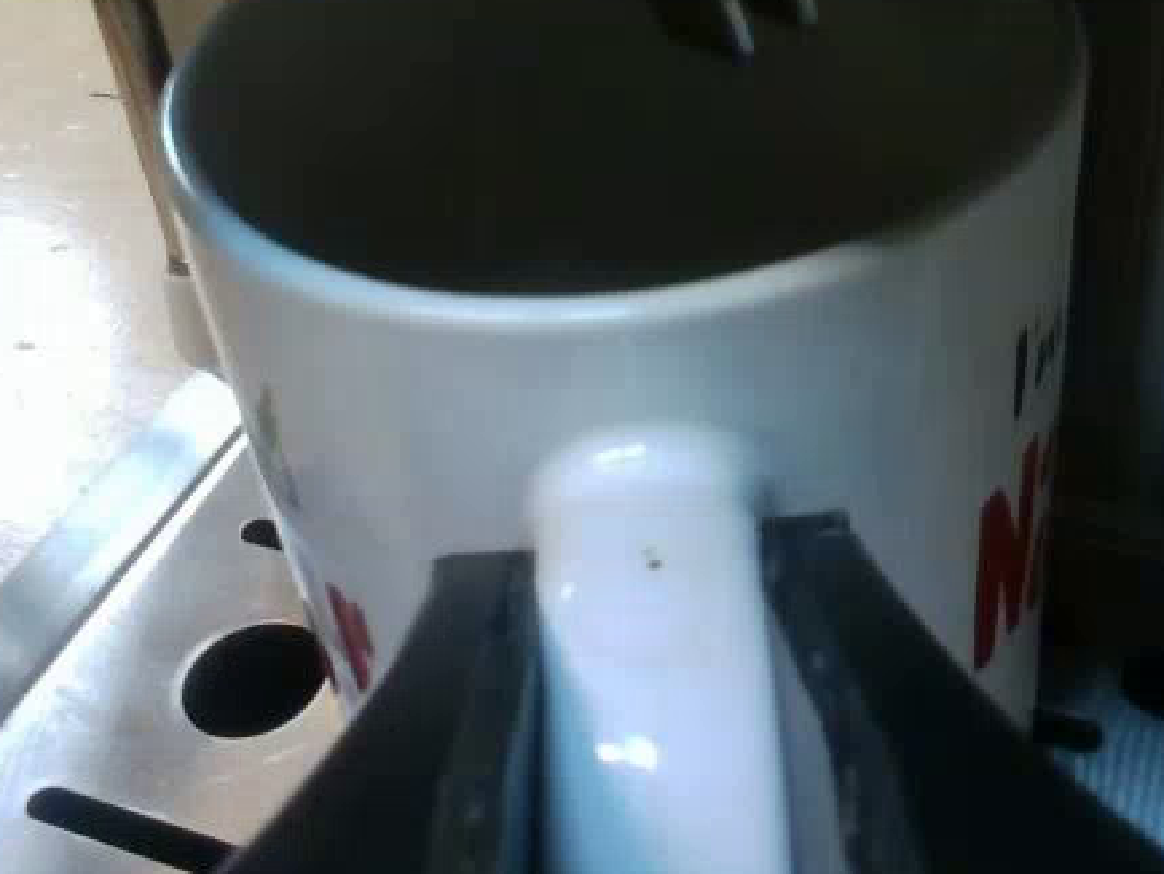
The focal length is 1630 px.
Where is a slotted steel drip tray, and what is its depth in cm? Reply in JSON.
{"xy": [132, 703], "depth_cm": 21.1}
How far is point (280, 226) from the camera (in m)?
0.13
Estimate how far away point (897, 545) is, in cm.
13.4
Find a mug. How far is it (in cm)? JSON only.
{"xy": [599, 293], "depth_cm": 11.8}
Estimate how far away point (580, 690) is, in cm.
9.8
